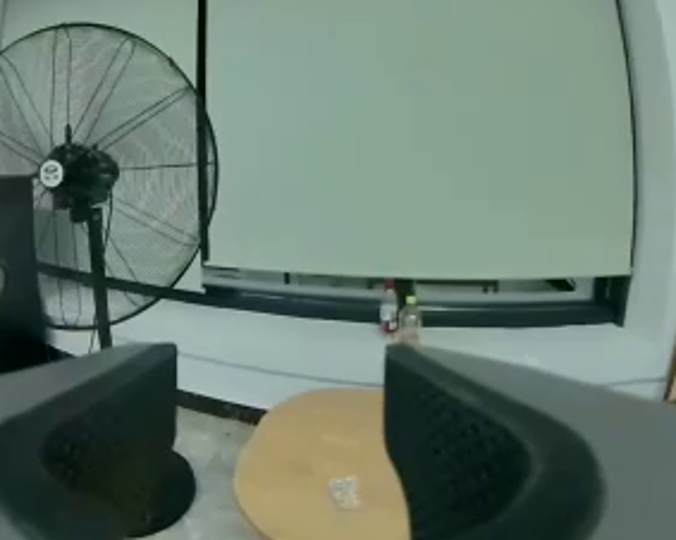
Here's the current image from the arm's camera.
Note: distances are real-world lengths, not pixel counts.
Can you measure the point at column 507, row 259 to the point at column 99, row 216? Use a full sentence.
The distance separating the point at column 507, row 259 and the point at column 99, row 216 is roughly 1.39 m.
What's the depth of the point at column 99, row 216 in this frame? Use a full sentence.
The camera sees the point at column 99, row 216 at a depth of 0.81 m.
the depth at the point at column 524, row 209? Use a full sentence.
In camera coordinates, the point at column 524, row 209 has a depth of 1.32 m.
